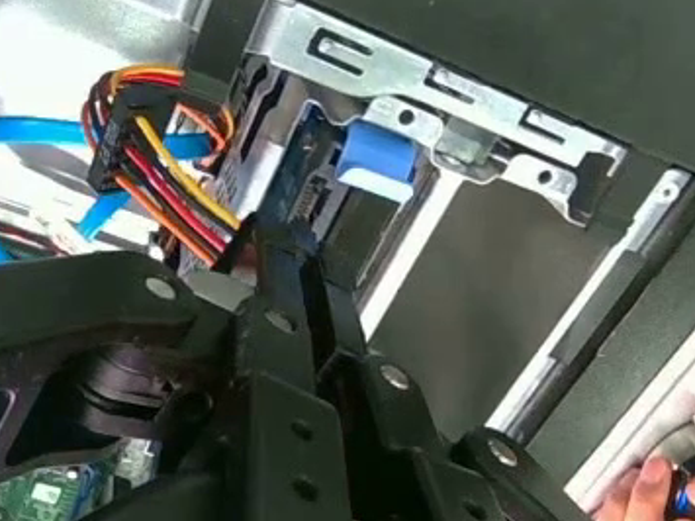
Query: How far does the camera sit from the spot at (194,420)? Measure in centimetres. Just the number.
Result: 10.9
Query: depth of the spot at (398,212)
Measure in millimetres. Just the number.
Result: 186
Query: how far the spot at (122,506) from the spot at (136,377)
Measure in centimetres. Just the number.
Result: 3.2
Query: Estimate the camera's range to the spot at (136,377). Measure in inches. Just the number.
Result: 4.1
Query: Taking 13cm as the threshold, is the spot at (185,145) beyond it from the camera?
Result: Yes
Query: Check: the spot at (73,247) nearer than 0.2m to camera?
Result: No
